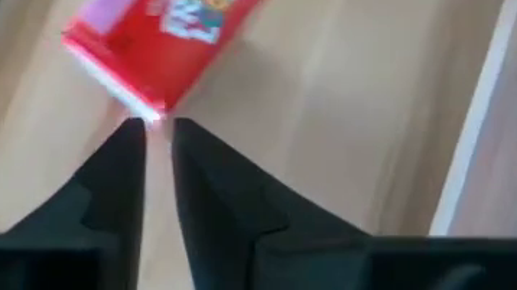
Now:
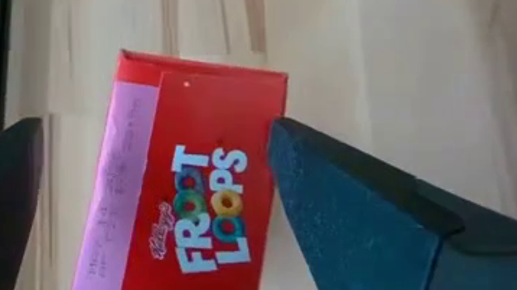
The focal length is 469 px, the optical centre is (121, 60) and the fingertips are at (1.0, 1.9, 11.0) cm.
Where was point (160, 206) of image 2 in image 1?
out of view
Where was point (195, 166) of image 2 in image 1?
out of view
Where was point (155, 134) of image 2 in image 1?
out of view
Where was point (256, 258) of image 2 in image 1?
[219, 44]
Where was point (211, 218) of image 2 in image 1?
[202, 5]
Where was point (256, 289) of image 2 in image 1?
[208, 62]
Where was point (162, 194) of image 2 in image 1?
out of view
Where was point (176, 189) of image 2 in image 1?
out of view
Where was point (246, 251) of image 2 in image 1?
[214, 37]
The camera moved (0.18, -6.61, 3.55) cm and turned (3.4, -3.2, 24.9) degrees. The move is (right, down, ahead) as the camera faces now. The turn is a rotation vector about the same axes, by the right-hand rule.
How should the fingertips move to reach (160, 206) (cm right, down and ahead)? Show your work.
Same point in image 1: out of view, so can't triangulate
Estimated depth: about 11.1 cm
Right of the camera = (x - centre x) * depth / focal length = (160 - 121) * 11.1 / 469 = 0.9 cm
Down from the camera = (y - centre y) * depth / focal length = (206 - 60) * 11.1 / 469 = 3.5 cm
Offset = (right, down, depth) - fingertips = (0.9, 3.5, 11.1) - (1.0, 1.9, 11.0) = (-0.1, 1.6, 0.1) cm
Between the fingers? maybe
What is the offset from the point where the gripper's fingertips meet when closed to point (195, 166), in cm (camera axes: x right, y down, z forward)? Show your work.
Same point in image 1: out of view, so can't triangulate
Estimated depth: about 11.2 cm
Right of the camera = (x - centre x) * depth / focal length = (195 - 121) * 11.2 / 469 = 1.8 cm
Down from the camera = (y - centre y) * depth / focal length = (166 - 60) * 11.2 / 469 = 2.5 cm
Offset = (right, down, depth) - fingertips = (1.8, 2.5, 11.2) - (1.0, 1.9, 11.0) = (0.8, 0.6, 0.2) cm
Between the fingers? yes
